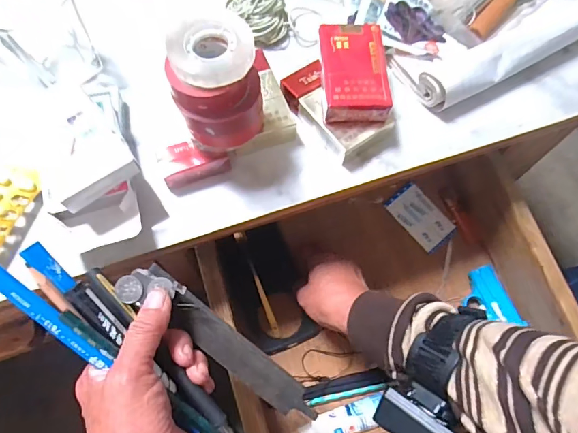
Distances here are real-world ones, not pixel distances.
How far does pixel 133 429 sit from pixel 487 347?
8.90 inches

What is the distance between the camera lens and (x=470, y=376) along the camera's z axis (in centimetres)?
27.9

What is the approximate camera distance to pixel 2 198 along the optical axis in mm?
343

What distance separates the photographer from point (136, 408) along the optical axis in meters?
0.24

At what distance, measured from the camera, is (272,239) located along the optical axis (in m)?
0.52

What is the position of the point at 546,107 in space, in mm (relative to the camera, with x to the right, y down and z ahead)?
(242, -102, 391)

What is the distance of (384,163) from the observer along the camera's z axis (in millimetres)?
363

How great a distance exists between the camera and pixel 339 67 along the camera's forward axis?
34.2 cm

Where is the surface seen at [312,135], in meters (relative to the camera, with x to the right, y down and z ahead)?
(0.021, -0.071, 0.368)

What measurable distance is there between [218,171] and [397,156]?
0.15 m

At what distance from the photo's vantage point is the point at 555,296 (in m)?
0.45

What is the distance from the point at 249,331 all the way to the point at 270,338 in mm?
27

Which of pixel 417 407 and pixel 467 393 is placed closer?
pixel 467 393

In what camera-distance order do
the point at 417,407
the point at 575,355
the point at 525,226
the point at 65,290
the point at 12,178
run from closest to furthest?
the point at 575,355
the point at 65,290
the point at 417,407
the point at 12,178
the point at 525,226

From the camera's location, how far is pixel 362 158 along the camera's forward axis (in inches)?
14.35

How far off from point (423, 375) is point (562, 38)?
330 mm

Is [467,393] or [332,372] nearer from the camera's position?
[467,393]

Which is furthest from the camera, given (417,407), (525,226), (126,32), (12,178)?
(525,226)

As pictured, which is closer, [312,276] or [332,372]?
[312,276]

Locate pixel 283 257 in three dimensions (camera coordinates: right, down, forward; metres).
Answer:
(-0.006, 0.051, 0.520)

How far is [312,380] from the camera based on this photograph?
1.597ft

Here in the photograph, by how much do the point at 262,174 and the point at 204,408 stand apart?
7.24 inches

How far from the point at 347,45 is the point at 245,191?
5.88 inches
